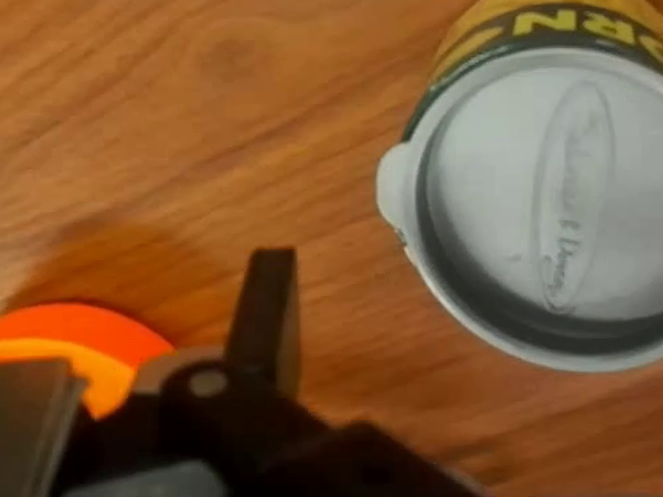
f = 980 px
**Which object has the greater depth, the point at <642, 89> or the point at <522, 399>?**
the point at <522, 399>

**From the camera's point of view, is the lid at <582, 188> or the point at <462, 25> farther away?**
the point at <462, 25>

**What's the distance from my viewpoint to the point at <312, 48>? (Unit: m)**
0.241 metres

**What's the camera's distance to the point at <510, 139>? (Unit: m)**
0.177 metres

